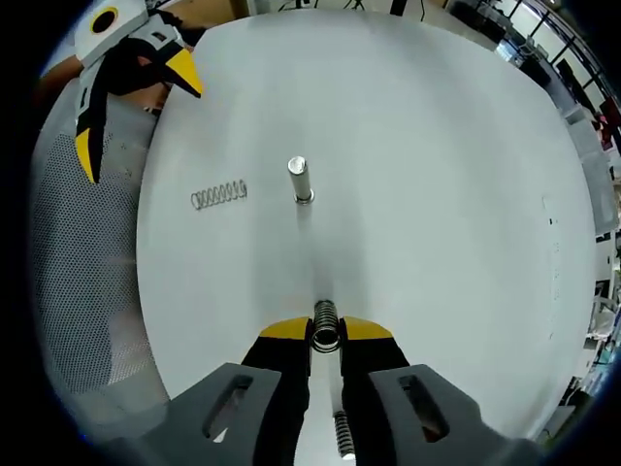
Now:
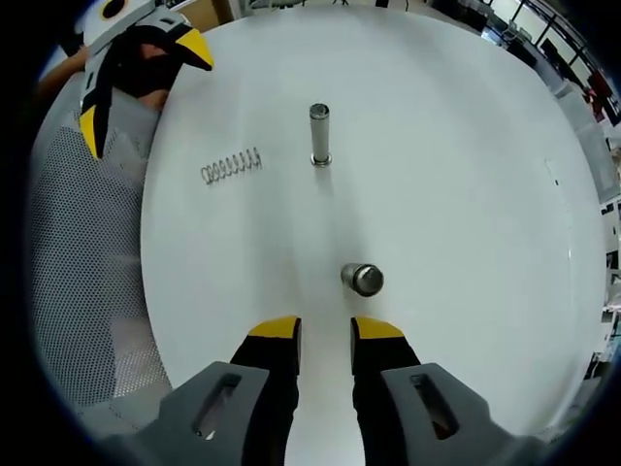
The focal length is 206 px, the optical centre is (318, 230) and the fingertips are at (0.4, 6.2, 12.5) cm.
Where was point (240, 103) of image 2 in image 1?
[233, 123]
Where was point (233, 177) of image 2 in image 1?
[220, 206]
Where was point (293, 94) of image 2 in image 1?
[291, 117]
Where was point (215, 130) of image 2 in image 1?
[209, 152]
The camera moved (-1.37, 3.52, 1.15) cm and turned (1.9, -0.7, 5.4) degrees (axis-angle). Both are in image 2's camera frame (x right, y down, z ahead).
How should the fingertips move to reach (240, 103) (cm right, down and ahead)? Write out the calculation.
Same point in image 1: (233, 123)
Lens distortion: too large to triangulate
Depth ≈ 17.5 cm
Right of the camera ≈ -8.2 cm
Down from the camera ≈ -13.3 cm
From the fingertips = (right, down, depth) − fingertips = (-8.2, -13.3, 17.5) − (0.4, 6.2, 12.5) = (-8.6, -19.5, 5.0) cm
Between the fingers? no
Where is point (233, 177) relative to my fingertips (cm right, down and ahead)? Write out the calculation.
Same point in image 1: (220, 206)
Lens distortion: small
Corrected for the turn = (220, 206) rotated by (-1.9, 0.7, -5.4) degrees = (222, 222)
Disparity in y = 222 − 177 = 45 px
Pixels from centre = 222 − 230 = -8 px
Depth = (focal length × move down − pixels from centre × move ahead) / disparity = (206 × 3.52 − (-8) × 1.15) / 45 = (725.12 − (-9.2)) / 45 = 734.32 / 45 = 16.3 cm
Right of the camera ≈ -7.3 cm
Down from the camera ≈ -4.5 cm
From the fingertips = (right, down, depth) − fingertips = (-7.3, -4.5, 16.3) − (0.4, 6.2, 12.5) = (-7.7, -10.7, 3.8) cm
Between the fingers? no
